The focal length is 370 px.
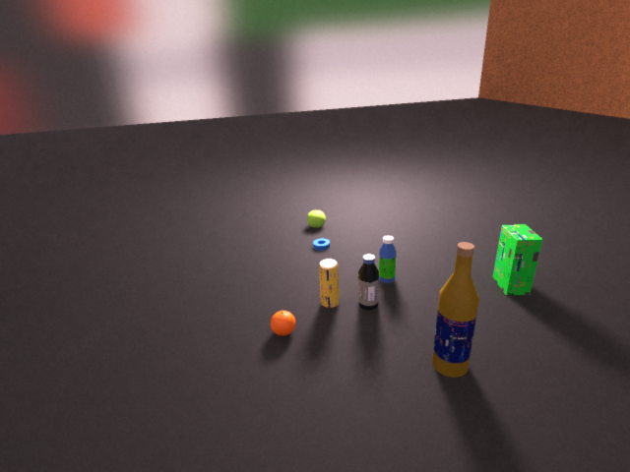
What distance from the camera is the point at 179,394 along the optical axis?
2.590ft

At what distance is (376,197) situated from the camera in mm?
1841

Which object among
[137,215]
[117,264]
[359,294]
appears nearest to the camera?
[359,294]

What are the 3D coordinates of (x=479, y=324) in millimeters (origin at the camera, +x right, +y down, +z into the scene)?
(424, 227, 940)

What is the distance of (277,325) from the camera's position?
91.3 centimetres

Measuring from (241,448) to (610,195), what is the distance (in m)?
1.903

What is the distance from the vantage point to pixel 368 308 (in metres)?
1.015

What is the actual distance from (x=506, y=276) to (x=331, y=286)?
0.501 metres

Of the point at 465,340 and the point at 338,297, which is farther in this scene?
the point at 338,297

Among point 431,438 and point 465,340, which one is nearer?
point 431,438

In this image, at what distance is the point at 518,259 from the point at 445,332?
0.394 m

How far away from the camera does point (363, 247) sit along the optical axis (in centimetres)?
135.9

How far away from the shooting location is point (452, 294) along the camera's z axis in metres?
0.719

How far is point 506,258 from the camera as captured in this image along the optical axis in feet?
3.391

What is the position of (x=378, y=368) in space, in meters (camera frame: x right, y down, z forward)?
(0.143, 0.299, 0.825)

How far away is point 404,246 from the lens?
4.422ft

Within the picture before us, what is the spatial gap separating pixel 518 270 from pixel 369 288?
0.416m

